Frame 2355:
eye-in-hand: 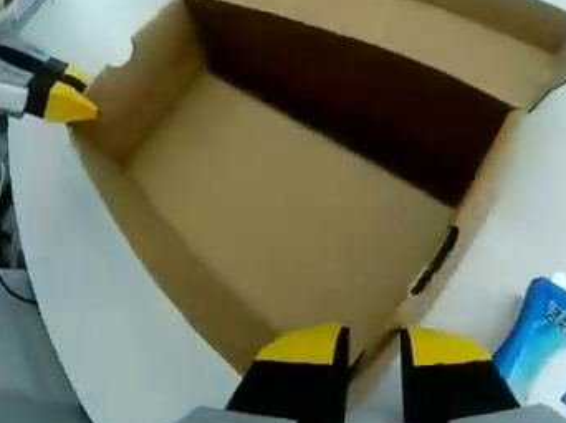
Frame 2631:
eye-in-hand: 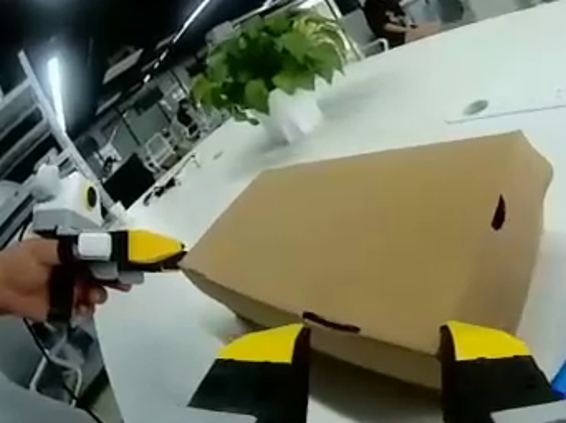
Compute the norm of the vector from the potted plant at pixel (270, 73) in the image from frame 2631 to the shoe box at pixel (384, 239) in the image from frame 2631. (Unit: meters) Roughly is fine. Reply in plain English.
Going straight from the potted plant at pixel (270, 73) in the image from frame 2631 to the shoe box at pixel (384, 239) in the image from frame 2631 covers 0.59 meters.
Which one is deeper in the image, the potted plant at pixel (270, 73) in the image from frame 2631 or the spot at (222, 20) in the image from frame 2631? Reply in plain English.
Checking the spot at (222, 20) in the image from frame 2631 against the potted plant at pixel (270, 73) in the image from frame 2631, the farther from the camera turns out to be the spot at (222, 20) in the image from frame 2631.
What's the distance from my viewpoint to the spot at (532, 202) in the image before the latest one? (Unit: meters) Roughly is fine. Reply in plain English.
The distance between the lens and the spot at (532, 202) in the image before the latest one is 0.18 meters.
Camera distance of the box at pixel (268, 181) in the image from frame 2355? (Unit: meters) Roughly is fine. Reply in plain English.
Seen from the camera, the box at pixel (268, 181) in the image from frame 2355 lies at a depth of 0.25 meters.
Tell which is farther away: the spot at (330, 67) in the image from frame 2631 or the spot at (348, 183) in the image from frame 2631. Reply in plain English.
Of the spot at (330, 67) in the image from frame 2631 and the spot at (348, 183) in the image from frame 2631, the one with the larger depth is the spot at (330, 67) in the image from frame 2631.
